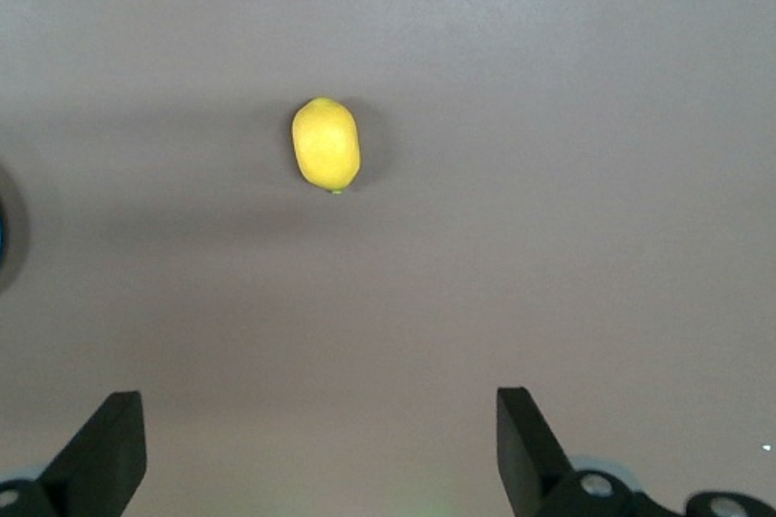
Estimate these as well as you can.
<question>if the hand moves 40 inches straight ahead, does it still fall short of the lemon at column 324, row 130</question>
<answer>no</answer>
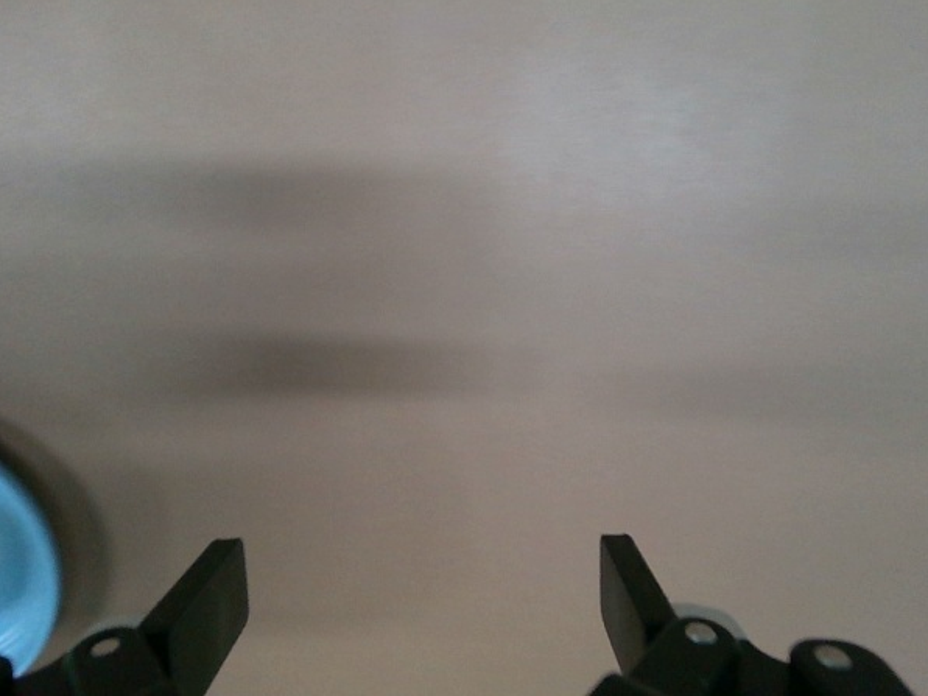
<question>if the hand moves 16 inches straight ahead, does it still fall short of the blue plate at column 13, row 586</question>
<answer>no</answer>
